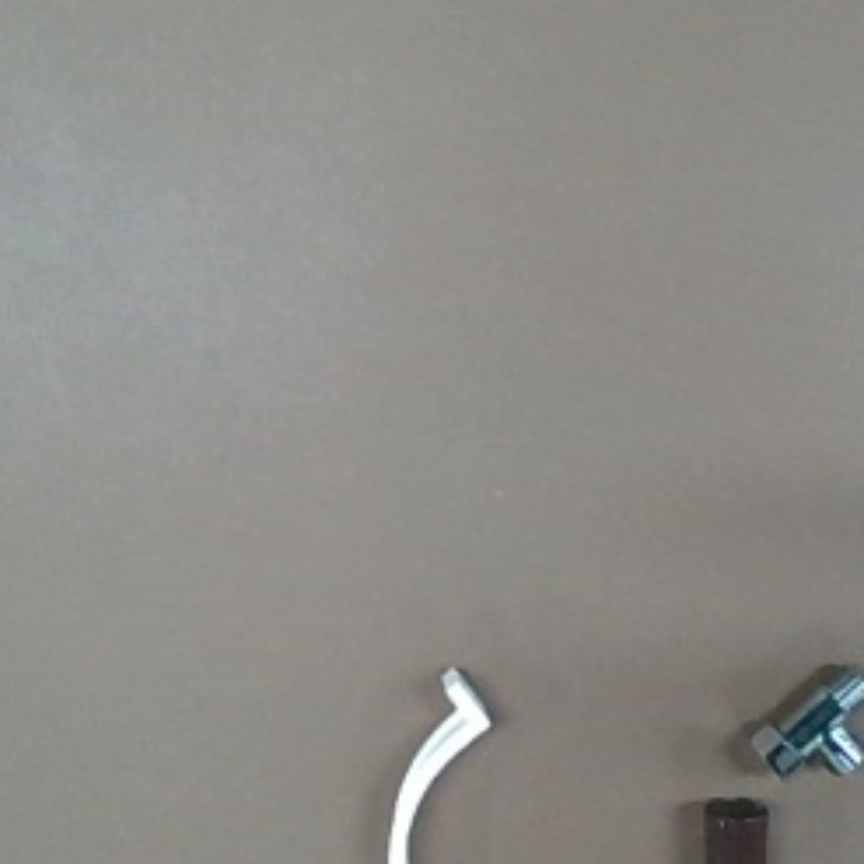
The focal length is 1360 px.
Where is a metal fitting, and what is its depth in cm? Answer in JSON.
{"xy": [809, 732], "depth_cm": 61.7}
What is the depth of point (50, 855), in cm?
62.2
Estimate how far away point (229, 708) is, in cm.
61.9
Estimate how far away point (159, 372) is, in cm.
60.3
